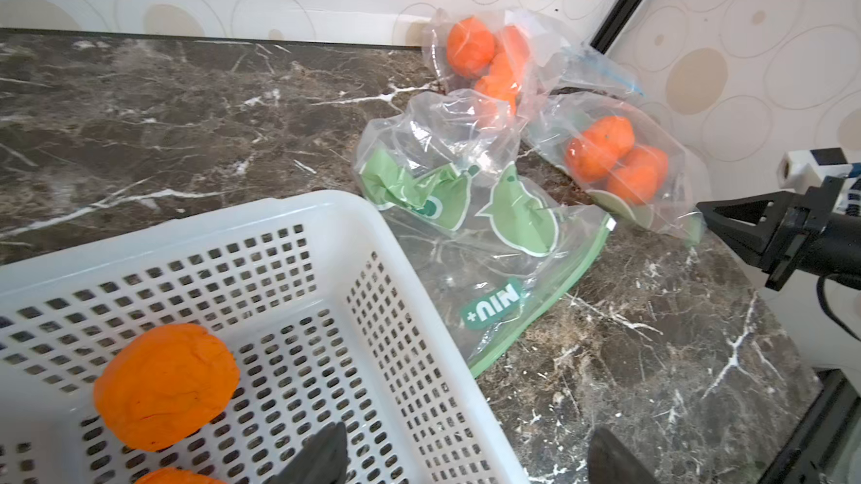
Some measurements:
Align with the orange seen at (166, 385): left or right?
Left, I think.
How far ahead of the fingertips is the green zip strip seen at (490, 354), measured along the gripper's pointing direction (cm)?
Close to 18.0cm.
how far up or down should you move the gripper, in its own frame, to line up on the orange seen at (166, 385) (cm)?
Shift 6.0cm down.
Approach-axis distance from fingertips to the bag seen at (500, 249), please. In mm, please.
237mm more.
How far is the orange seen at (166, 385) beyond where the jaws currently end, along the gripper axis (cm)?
Around 7.9cm forward.
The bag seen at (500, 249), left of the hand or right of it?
Looks like right.
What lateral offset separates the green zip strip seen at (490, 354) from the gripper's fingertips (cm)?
Estimate: 2.6cm right.
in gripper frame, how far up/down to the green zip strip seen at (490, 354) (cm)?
Go 12.8cm down.
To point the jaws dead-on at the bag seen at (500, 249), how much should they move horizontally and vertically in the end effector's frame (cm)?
Go 3.8cm right and 5.1cm down.
